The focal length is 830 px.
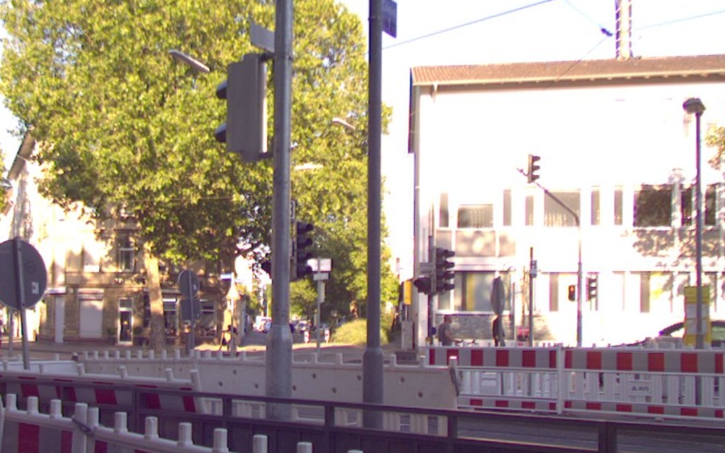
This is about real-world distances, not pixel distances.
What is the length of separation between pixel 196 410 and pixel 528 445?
666cm

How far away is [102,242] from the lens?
2037 inches

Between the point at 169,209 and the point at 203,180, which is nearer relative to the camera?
the point at 203,180

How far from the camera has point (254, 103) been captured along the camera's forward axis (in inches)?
197

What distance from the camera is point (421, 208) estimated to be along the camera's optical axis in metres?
39.3

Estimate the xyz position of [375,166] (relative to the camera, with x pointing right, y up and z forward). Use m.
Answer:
(0.05, 0.31, 4.63)

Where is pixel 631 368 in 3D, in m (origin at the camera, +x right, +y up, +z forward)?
(3.60, -1.90, 11.92)

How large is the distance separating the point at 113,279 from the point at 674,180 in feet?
106

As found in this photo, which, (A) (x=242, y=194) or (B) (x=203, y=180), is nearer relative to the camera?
(B) (x=203, y=180)

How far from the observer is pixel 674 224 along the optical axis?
128ft

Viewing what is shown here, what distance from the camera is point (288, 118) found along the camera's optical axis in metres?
4.93

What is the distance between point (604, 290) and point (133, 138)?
70.7 ft

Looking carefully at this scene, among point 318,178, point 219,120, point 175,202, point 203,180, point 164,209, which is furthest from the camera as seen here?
point 318,178

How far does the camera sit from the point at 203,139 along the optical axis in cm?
3344

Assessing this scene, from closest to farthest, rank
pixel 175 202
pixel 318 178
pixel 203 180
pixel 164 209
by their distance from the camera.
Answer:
pixel 203 180
pixel 164 209
pixel 175 202
pixel 318 178

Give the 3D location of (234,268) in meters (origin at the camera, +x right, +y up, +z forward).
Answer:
(-7.77, -2.41, 50.01)

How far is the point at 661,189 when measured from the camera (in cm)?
3905

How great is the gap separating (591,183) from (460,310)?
7.84m

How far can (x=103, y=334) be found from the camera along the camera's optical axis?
2007 inches

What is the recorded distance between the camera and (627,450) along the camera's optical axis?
1108cm

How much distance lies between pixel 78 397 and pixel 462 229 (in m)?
39.6

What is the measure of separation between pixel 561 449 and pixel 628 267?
1172 inches

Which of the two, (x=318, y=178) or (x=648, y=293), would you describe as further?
(x=318, y=178)
